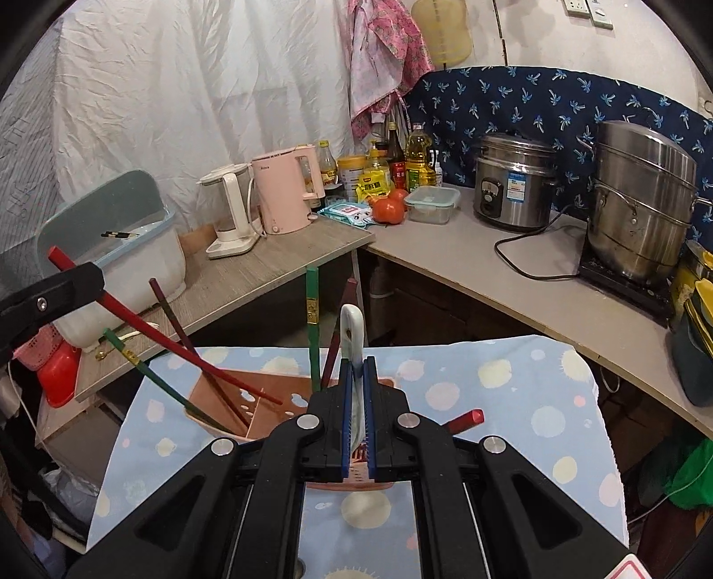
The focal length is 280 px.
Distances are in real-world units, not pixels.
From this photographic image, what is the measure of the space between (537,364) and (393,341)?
28.35 inches

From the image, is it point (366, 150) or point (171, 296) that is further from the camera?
point (366, 150)

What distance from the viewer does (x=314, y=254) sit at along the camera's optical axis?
2.028 ft

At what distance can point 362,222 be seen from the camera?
2.488 feet

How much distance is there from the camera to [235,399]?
0.267 metres

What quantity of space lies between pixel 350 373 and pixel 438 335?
75.9 cm

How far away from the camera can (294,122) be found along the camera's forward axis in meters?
0.794

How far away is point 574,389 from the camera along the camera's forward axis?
27.9 centimetres

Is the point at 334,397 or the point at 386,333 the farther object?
the point at 386,333

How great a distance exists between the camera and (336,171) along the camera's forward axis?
91.7 centimetres

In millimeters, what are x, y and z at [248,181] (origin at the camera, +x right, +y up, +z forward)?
(-295, 316, 651)

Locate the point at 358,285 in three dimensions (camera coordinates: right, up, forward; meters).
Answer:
(0.001, 0.040, 0.796)

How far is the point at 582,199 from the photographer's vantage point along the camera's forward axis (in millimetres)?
676

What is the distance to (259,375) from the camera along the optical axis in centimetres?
23.8

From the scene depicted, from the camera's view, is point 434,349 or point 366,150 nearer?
point 434,349

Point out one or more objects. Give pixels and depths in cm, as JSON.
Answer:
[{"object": "pink perforated plastic utensil caddy", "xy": [268, 401], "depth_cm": 24.7}, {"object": "table", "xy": [513, 401], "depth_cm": 30.3}, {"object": "pale ceramic spoon", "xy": [352, 339], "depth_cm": 11.3}, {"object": "counter", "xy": [490, 267], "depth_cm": 54.8}]

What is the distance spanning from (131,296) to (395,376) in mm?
552

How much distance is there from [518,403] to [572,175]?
834mm
